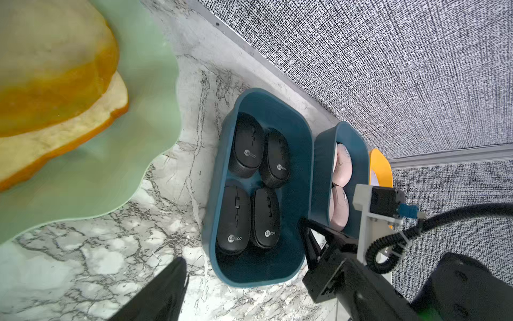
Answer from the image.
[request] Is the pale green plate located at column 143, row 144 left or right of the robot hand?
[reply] Left
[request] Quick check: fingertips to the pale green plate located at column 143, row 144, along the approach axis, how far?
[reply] 11 cm
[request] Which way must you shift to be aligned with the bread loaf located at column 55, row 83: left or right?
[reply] Left
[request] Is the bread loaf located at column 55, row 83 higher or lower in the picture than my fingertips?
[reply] Higher
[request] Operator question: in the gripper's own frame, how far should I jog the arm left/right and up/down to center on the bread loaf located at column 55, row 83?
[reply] Left by 14 cm, up by 8 cm
